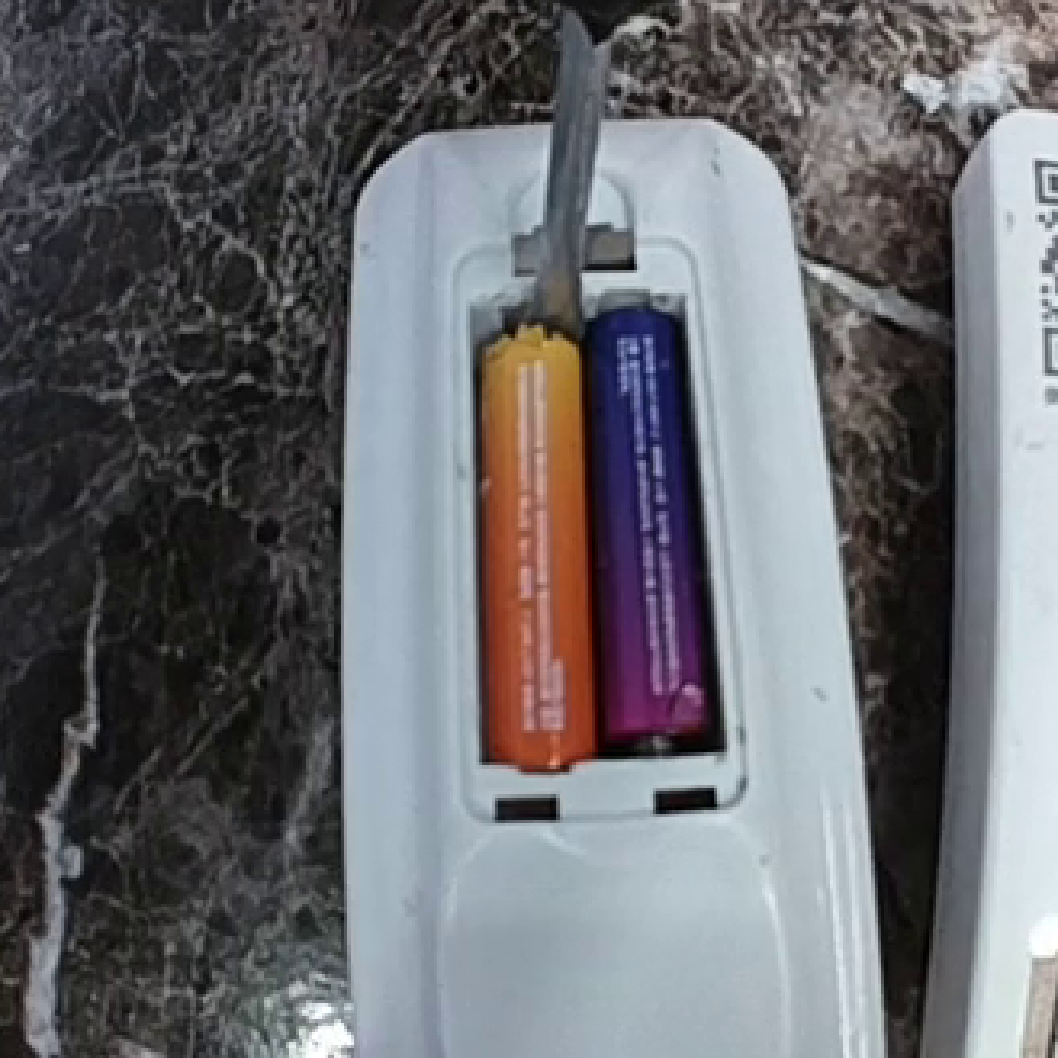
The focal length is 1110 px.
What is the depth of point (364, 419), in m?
0.105
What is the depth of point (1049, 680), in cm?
10.4
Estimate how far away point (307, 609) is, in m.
0.130
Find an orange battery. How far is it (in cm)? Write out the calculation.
Location: (532, 561)
Edge pixels: (526, 329), (542, 770)
Span in pixels = √((542 − 526)² + (770 − 329)²) = 441 px
Real span ≈ 4.1 cm
Distance = focal length × real span / span in pixels = 1110 × 4.1 / 441 = 10.3 cm
